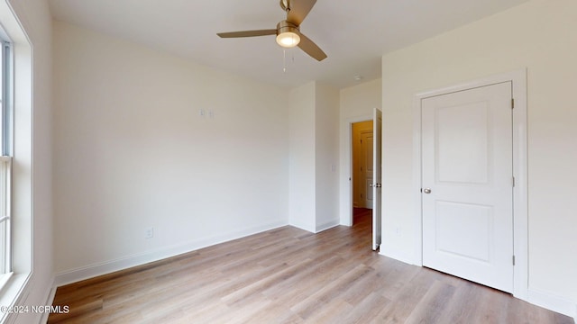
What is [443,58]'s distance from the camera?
8.19ft

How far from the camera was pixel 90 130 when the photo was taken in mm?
2396

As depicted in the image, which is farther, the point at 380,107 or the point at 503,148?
the point at 380,107

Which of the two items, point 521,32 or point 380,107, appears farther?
point 380,107

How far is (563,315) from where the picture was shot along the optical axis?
181 centimetres

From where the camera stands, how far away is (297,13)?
1.64 metres

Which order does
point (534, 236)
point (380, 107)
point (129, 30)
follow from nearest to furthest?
point (534, 236)
point (129, 30)
point (380, 107)

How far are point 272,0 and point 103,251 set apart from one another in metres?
3.13

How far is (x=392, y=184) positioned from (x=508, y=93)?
1.46m

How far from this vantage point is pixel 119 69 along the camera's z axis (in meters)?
2.57

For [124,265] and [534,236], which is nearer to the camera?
[534,236]

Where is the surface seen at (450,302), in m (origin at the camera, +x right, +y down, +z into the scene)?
(1.45, 1.26, 1.99)

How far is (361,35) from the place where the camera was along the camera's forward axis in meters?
2.51

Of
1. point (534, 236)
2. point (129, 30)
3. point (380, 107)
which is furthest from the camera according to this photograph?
point (380, 107)

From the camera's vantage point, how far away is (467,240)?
2.36 metres

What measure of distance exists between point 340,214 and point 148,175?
132 inches

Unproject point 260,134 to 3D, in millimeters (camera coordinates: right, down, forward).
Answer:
(-505, -489, 3947)

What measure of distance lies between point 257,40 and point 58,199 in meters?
2.67

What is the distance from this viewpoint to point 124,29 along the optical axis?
2387 millimetres

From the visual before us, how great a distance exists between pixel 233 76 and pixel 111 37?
1.53 m

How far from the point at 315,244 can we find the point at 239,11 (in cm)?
309

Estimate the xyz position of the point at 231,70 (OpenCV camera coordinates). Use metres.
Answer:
(-0.89, -1.42, 3.44)

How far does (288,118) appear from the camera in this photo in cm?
441
